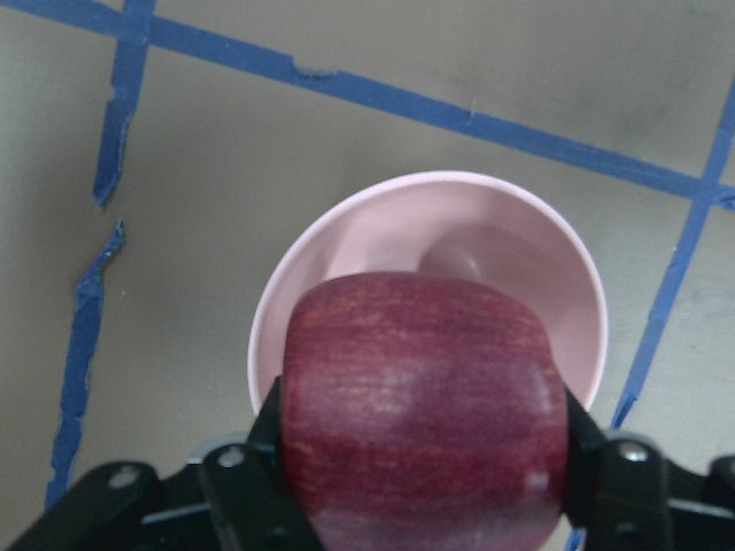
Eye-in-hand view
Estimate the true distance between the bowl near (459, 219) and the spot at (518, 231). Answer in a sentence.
A straight line from the bowl near (459, 219) to the spot at (518, 231) would be 26 mm long.

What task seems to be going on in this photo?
A gripper is holding an apple over a pink bowl, seemingly to place it in or lift it out.

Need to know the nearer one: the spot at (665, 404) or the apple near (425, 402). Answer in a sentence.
Looking at the spot at (665, 404) and the apple near (425, 402), what sits nearer the lens is the apple near (425, 402).

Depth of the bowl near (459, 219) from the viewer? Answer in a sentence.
The distance from the camera to the bowl near (459, 219) is 221 mm.

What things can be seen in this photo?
A red apple, a pink bowl, black gripper fingers, and strips of blue tape on a grayish-tan surface.

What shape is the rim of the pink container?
Round, like a circle.

